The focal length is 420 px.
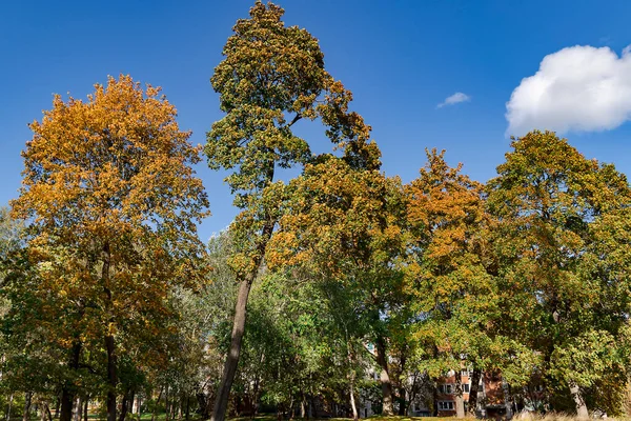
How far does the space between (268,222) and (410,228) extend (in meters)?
12.8

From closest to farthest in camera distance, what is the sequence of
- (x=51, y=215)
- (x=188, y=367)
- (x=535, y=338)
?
(x=51, y=215) < (x=535, y=338) < (x=188, y=367)

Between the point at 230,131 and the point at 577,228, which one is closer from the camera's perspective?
the point at 230,131

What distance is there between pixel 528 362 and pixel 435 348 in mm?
5930

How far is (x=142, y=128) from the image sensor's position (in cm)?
1842

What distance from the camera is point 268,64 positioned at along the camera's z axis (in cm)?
1980

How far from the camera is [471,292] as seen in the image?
2509 centimetres

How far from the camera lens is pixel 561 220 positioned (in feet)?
76.5

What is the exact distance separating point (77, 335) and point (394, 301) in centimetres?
1829

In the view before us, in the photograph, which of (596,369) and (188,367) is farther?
(188,367)

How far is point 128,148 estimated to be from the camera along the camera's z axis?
18.5m

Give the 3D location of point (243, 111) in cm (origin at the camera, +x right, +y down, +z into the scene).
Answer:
(-339, -468, 1970)

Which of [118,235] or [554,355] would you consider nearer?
[118,235]

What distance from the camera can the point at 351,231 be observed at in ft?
66.2

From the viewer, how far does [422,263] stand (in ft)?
88.8

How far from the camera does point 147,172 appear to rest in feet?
56.4

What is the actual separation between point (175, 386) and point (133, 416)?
21441 millimetres

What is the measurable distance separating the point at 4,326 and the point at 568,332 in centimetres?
2675

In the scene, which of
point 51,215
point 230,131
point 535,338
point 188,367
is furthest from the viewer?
point 188,367

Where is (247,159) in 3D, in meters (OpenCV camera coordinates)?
(-3.04, -2.29, 18.77)

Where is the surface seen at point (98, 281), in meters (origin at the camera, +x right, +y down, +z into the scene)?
(-8.20, 2.68, 15.79)

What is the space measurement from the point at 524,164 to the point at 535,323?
9.28 metres

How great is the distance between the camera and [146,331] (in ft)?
54.7
